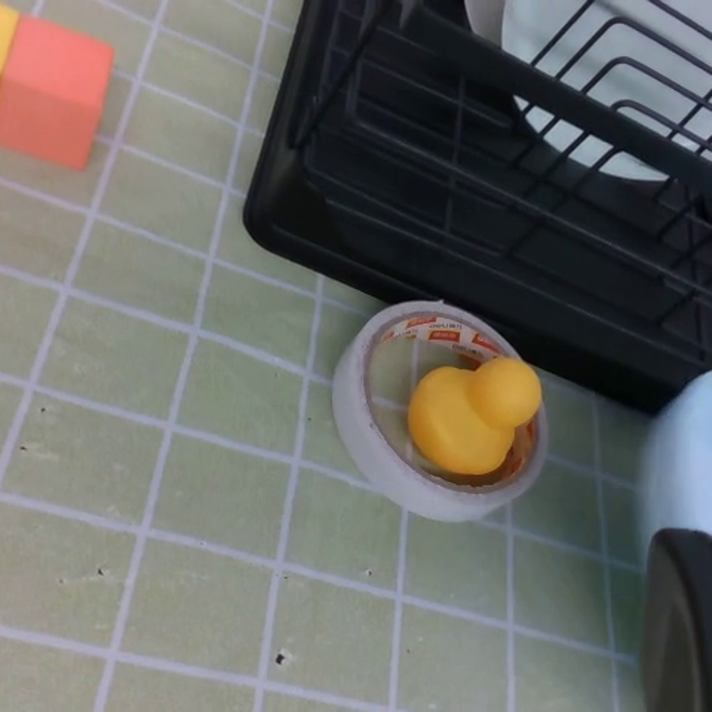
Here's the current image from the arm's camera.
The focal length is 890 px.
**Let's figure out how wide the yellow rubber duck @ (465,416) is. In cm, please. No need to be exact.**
Around 4 cm, I'd say.

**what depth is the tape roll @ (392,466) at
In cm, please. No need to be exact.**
I'd say 34 cm.

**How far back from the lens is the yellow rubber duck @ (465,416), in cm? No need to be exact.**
It's 35 cm away.

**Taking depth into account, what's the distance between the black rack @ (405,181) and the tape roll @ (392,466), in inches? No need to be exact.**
They're about 6 in apart.

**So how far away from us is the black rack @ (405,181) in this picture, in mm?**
410 mm or so.

